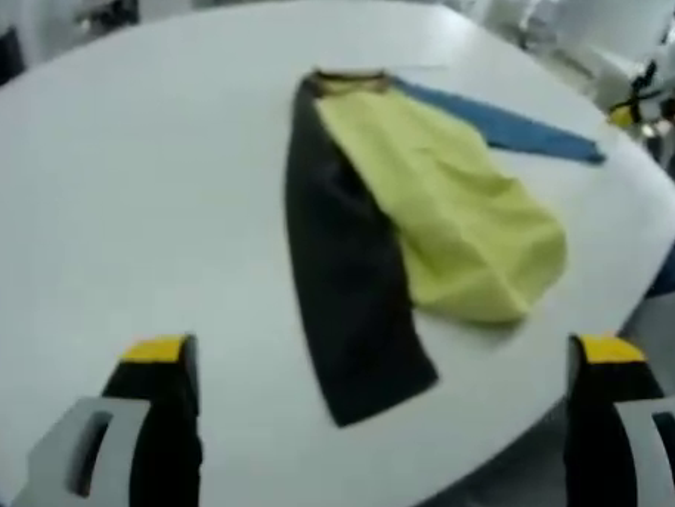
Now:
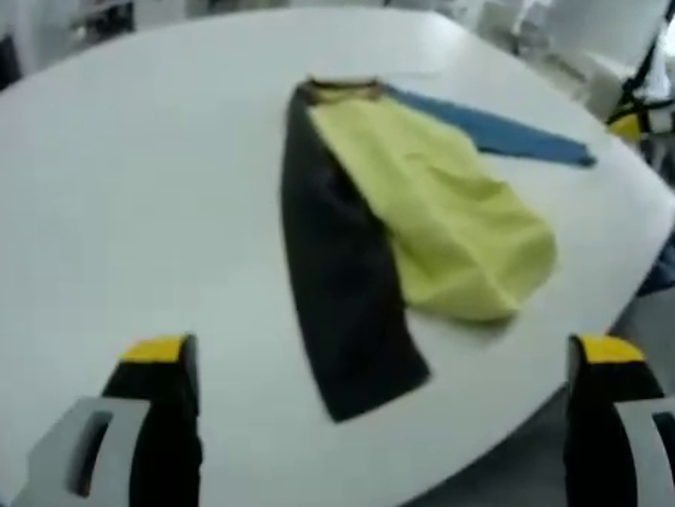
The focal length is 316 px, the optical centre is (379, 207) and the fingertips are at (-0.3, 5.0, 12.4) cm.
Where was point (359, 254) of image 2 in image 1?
[365, 251]
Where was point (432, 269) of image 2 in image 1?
[440, 268]
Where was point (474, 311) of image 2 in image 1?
[485, 312]
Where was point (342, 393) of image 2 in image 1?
[346, 395]
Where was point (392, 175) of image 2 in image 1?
[399, 169]
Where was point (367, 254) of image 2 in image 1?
[373, 251]
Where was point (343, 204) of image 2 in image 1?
[349, 198]
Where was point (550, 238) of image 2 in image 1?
[561, 237]
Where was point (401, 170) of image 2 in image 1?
[408, 164]
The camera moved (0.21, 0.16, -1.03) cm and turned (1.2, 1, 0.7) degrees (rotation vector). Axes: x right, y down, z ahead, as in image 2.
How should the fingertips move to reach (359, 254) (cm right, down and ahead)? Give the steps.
In image 1: (365, 251)
Lens distortion: small
Corrected for the turn = (365, 251) rotated by (-1.2, -1, -0.7) degrees = (360, 258)
Parallax in y = 258 − 254 = 4 px, too small to triangulate
Depth ≈ 28.5 cm
Right of the camera = (x − centre x) × depth ÷ focal length = (359 − 379) × 28.5 ÷ 316 = -1.8 cm
Down from the camera = (y − centre y) × depth ÷ focal length = (254 − 207) × 28.5 ÷ 316 = 4.2 cm
From the fingertips = (right, down, depth) − fingertips = (-1.8, 4.2, 28.5) − (-0.3, 5.0, 12.4) = (-1.5, -0.8, 16.1) cm
Would the fingertips close on that exact spot? no
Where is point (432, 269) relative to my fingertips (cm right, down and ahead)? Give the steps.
In image 1: (440, 268)
Lens distortion: small
Corrected for the turn = (440, 268) rotated by (-1.2, -1, -0.7) degrees = (435, 274)
Parallax in y = 274 − 269 = 5 px, too small to triangulate
Depth ≈ 28.2 cm
Right of the camera ≈ 4.8 cm
Down from the camera ≈ 5.7 cm
From the fingertips = (right, down, depth) − fingertips = (4.8, 5.7, 28.2) − (-0.3, 5.0, 12.4) = (5.1, 0.7, 15.8) cm
Would the fingertips close on that exact spot? no
